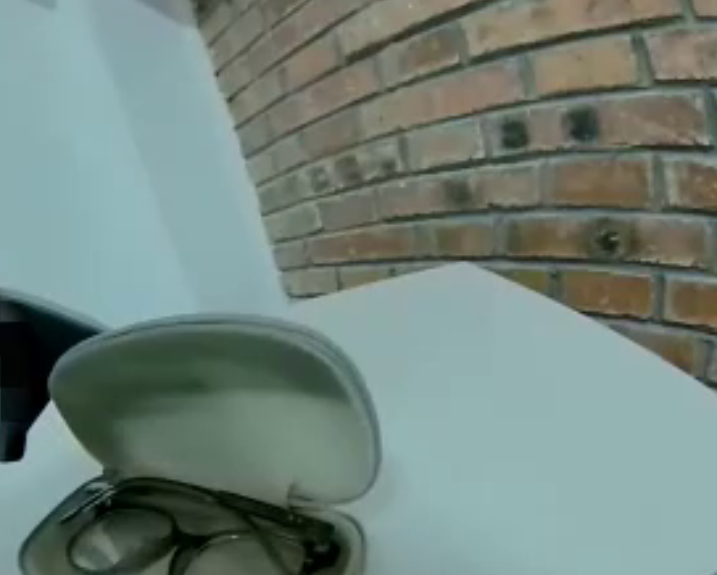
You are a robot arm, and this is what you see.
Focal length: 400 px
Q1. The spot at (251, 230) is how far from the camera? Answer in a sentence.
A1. From the viewpoint of this photo, the spot at (251, 230) is 829 mm away.

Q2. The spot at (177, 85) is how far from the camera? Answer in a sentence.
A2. From the viewpoint of this photo, the spot at (177, 85) is 726 mm away.

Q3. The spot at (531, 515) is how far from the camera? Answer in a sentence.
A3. From the viewpoint of this photo, the spot at (531, 515) is 147 mm away.

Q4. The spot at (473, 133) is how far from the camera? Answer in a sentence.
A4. From the viewpoint of this photo, the spot at (473, 133) is 514 mm away.

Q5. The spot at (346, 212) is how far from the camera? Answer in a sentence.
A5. From the viewpoint of this photo, the spot at (346, 212) is 684 mm away.

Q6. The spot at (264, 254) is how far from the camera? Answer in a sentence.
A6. From the viewpoint of this photo, the spot at (264, 254) is 850 mm away.

